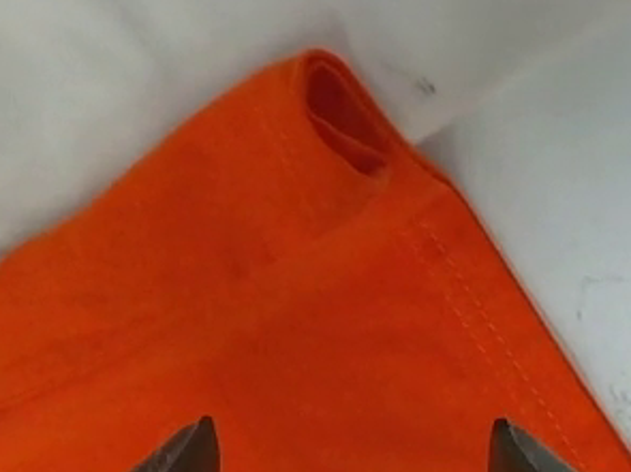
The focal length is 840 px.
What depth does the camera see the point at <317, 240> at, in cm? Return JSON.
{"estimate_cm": 21.5}
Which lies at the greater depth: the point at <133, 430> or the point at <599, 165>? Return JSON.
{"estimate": "point at <133, 430>"}
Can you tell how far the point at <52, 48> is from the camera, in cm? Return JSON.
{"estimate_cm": 22.1}
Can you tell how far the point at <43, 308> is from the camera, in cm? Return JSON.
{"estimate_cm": 23.6}
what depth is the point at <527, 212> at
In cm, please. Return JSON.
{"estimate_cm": 20.8}
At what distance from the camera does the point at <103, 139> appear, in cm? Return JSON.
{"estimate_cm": 22.2}
